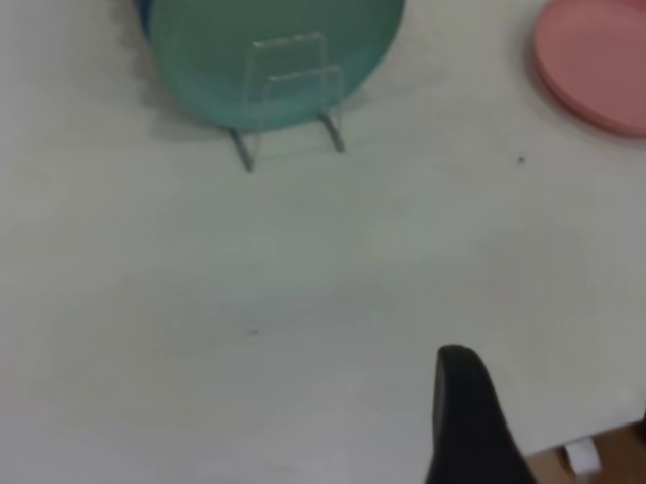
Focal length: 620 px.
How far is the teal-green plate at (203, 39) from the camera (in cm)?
51.5
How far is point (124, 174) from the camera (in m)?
0.51
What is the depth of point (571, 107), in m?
0.60
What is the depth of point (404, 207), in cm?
52.6
